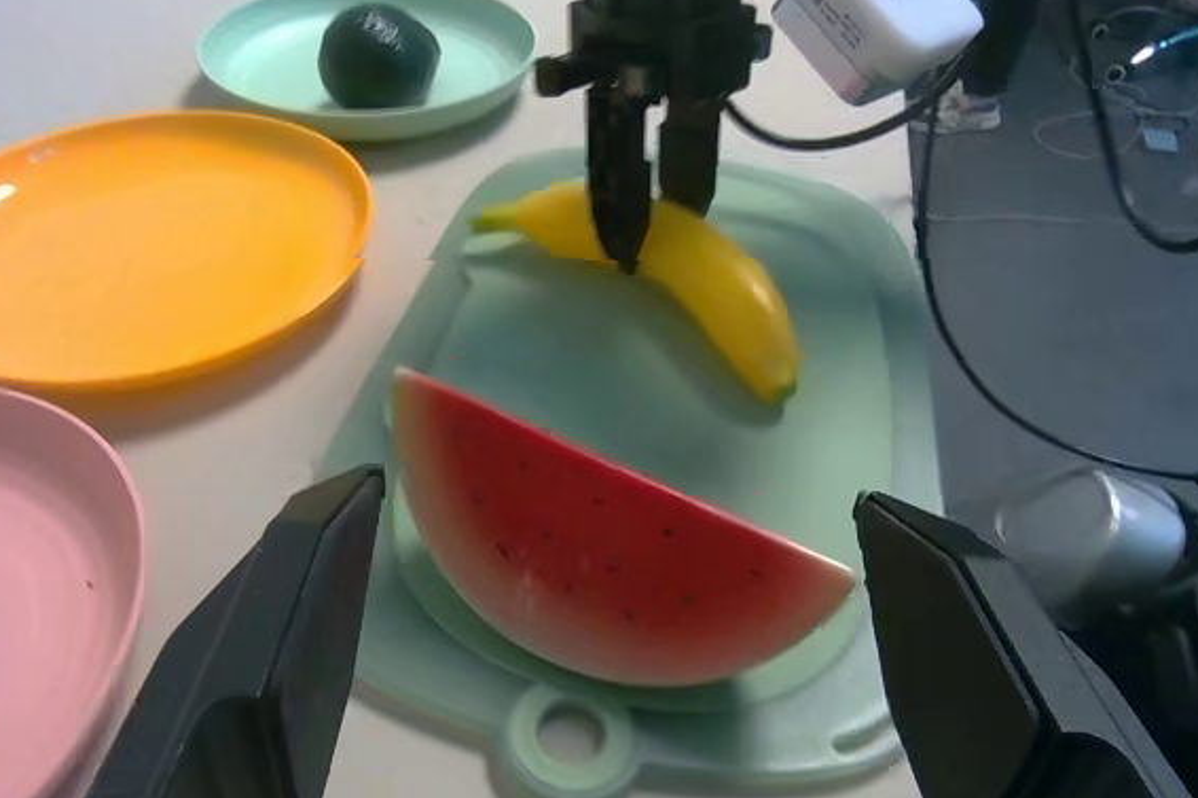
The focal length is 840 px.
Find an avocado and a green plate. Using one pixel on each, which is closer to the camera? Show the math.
Avocado: at (375, 53), depth ≈ 45.6 cm
Green plate: at (479, 49), depth ≈ 53.1 cm
Depths: 45.6 < 53.1
Closer to the camera: avocado
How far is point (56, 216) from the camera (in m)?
0.396
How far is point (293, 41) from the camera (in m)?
0.528
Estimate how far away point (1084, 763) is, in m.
0.076
